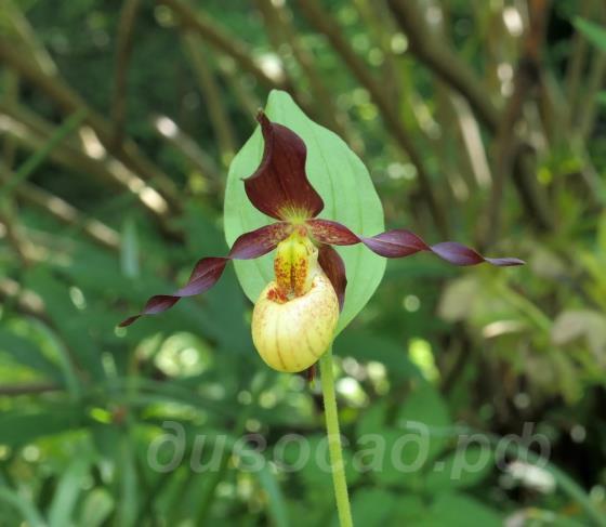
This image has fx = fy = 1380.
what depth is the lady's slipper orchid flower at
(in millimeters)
344 mm

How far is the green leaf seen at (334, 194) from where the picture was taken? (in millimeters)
339 mm

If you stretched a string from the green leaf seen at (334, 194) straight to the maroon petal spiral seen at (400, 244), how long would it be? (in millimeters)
24 mm

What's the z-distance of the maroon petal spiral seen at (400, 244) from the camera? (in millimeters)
325 mm

